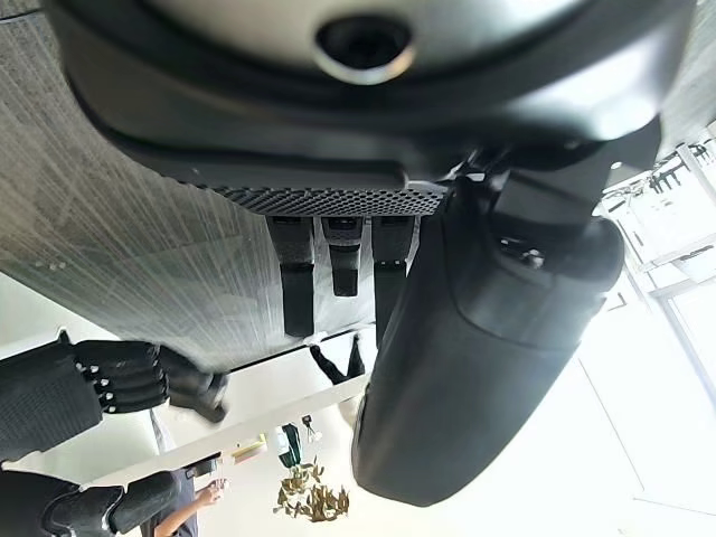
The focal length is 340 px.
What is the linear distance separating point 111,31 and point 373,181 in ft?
0.36

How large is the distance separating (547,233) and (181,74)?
148mm

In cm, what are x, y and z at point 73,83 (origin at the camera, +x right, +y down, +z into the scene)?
(-11.1, -7.3, 12.4)

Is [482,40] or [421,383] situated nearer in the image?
[482,40]

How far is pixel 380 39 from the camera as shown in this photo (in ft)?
0.30

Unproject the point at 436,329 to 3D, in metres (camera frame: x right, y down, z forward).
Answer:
(0.027, 0.021, 0.147)

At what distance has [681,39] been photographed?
0.12 m

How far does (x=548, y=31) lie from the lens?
0.08 meters

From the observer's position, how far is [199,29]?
0.11 metres

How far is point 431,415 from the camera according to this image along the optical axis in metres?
0.17

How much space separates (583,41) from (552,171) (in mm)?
41

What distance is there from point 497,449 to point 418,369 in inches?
2.91

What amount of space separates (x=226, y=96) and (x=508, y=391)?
170mm

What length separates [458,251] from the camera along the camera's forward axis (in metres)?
0.14

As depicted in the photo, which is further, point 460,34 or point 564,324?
point 564,324

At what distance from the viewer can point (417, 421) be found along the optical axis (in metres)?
0.17

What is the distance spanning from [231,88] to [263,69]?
0.02 meters

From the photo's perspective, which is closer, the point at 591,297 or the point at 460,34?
the point at 460,34

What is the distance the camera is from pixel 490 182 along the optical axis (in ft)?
0.47

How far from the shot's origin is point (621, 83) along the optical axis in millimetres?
131

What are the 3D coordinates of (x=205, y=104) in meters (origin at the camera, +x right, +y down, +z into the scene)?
(-0.067, -0.070, 0.134)
